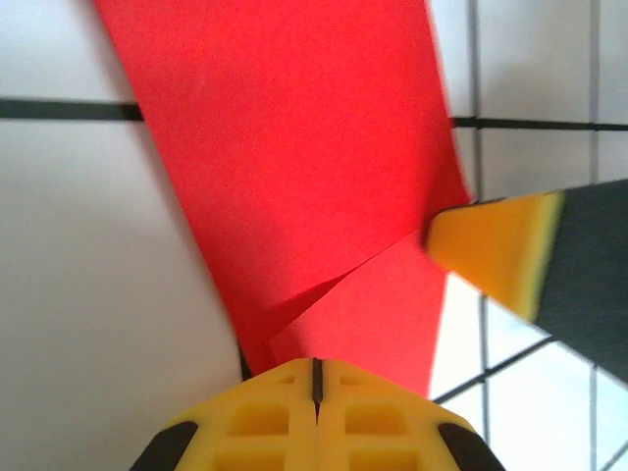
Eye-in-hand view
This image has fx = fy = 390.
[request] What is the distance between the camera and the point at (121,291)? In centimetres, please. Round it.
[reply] That's 8 cm.
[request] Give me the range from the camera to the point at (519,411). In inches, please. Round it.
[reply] 7 in, roughly.
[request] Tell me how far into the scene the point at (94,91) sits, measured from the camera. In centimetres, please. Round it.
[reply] Looks like 8 cm.
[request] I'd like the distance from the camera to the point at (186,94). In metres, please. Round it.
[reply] 0.09 m, roughly.
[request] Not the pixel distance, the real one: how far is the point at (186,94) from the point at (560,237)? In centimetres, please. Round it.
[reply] Around 10 cm, point to point.
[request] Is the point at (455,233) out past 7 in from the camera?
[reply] no
